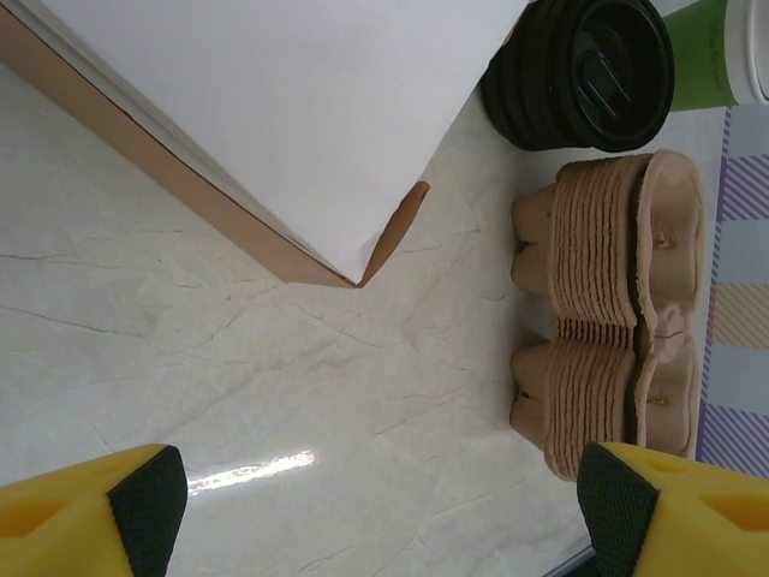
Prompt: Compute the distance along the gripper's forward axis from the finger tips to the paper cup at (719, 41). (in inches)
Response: 11.2 in

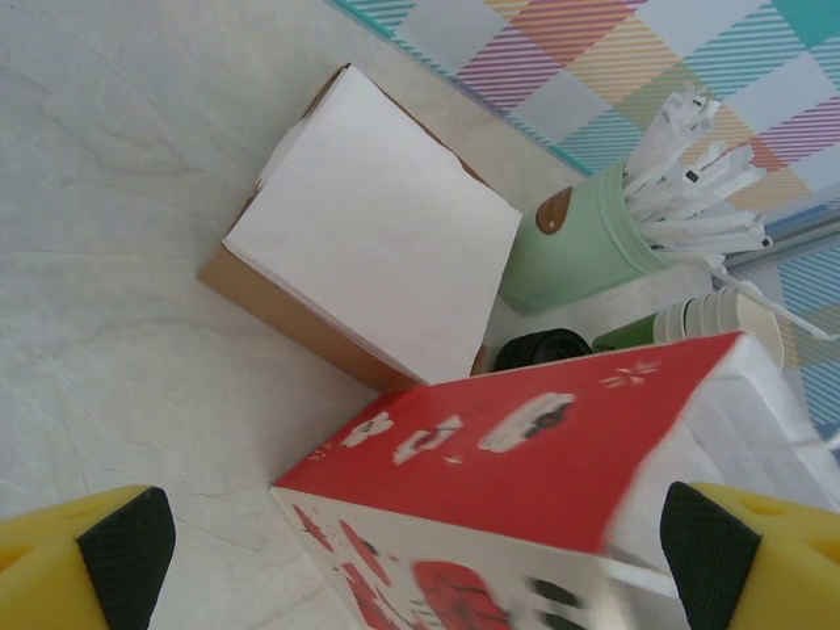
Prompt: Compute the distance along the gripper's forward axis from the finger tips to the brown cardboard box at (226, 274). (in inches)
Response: 9.4 in

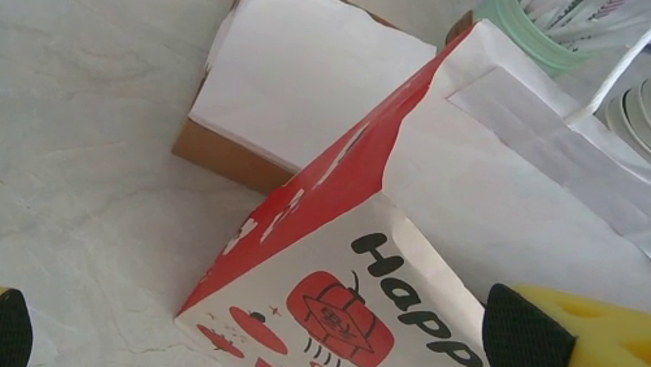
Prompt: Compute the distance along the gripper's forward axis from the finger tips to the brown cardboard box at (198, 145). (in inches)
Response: 11.4 in

